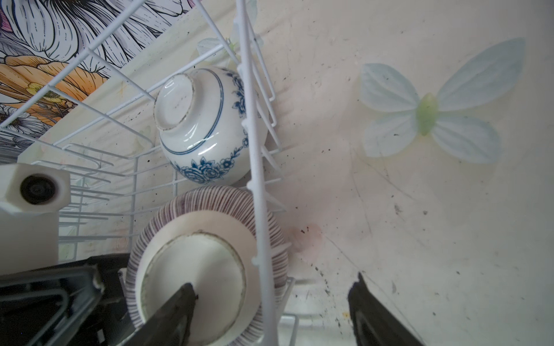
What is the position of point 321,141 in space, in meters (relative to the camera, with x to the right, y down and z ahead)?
(0.048, -0.037, 0.185)

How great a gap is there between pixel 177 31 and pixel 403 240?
1.366ft

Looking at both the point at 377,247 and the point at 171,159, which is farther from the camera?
the point at 171,159

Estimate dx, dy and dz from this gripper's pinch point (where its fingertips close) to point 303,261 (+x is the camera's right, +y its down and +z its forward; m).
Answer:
(0.030, 0.015, 0.080)

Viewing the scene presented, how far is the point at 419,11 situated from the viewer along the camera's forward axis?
16.6 cm

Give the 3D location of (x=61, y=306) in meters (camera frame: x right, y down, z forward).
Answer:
(-0.102, 0.055, 0.093)

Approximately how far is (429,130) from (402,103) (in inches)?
1.16

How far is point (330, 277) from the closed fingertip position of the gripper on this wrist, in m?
0.088

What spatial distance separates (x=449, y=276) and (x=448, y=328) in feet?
0.100

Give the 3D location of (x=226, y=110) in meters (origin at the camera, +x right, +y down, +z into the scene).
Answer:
(-0.036, -0.054, 0.153)

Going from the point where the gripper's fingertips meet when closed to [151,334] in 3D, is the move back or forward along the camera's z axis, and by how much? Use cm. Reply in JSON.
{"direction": "back", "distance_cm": 3.1}

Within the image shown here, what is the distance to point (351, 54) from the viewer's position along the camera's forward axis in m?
0.186

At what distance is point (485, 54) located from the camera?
0.143 m

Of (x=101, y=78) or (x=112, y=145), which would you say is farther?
(x=101, y=78)

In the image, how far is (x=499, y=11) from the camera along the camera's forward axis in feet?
0.471

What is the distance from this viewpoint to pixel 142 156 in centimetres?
30.6

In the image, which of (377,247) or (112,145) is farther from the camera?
(112,145)

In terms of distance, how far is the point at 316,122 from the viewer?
0.624ft

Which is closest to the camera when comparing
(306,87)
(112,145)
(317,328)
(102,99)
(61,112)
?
(317,328)

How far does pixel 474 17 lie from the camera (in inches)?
5.88

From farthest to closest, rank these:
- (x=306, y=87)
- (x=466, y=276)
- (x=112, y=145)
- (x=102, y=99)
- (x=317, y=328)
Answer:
(x=102, y=99) → (x=112, y=145) → (x=306, y=87) → (x=317, y=328) → (x=466, y=276)

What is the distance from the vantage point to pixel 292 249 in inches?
7.08

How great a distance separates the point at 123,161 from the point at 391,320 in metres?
0.400

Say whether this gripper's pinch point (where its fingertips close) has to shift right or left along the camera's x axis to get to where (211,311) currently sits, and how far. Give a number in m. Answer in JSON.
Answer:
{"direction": "left", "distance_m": 0.026}

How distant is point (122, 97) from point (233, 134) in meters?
0.342

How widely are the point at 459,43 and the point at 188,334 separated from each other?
0.831 ft

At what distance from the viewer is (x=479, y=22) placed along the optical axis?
0.147 meters
